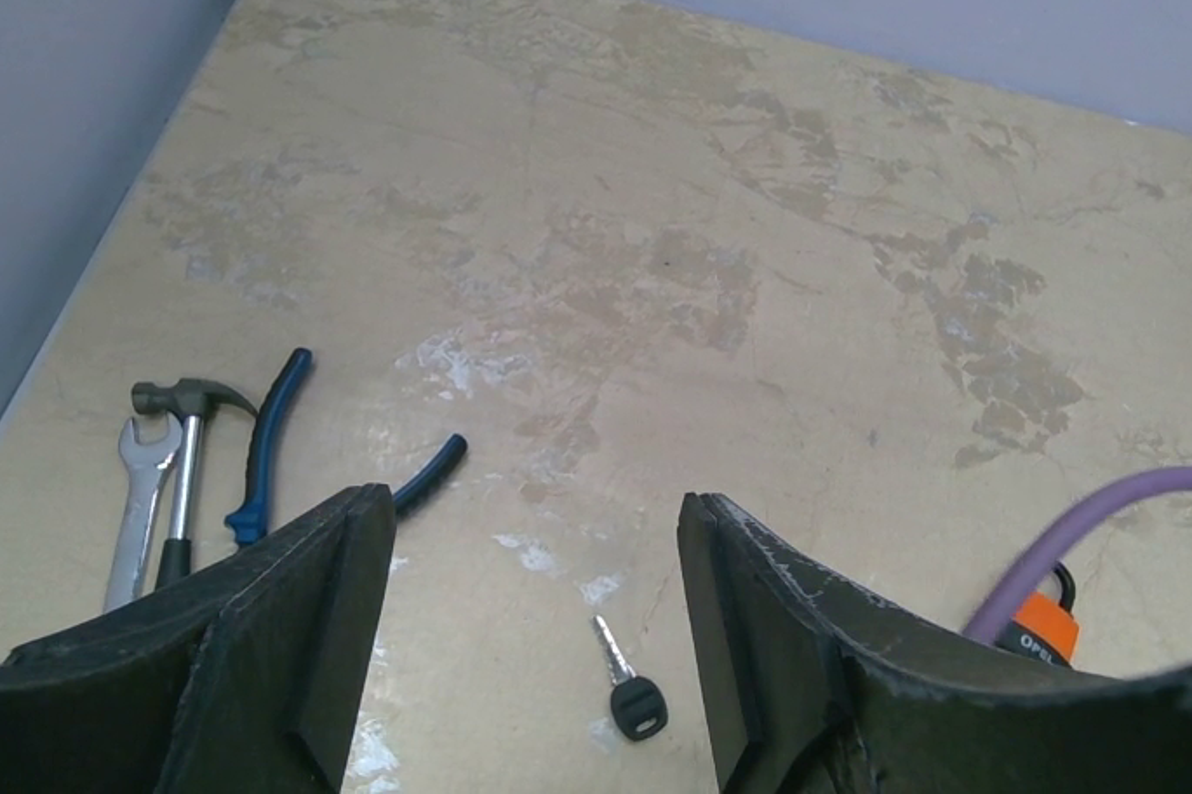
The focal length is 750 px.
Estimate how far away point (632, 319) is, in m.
0.471
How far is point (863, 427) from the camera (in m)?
0.460
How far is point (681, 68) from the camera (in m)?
0.568
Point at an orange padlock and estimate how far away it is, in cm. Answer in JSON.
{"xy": [1043, 629], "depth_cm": 39.9}
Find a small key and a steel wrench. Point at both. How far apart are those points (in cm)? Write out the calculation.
Small key: at (637, 702), depth ≈ 37.4 cm
Steel wrench: at (147, 455), depth ≈ 39.0 cm
Offset in the image plane ≈ 28.2 cm
Depth offset = 39.0 − 37.4 = 1.6 cm
Distance = √(offset in the image plane² + depth offset²) = √(28.2² + 1.6²) = 28.2 cm
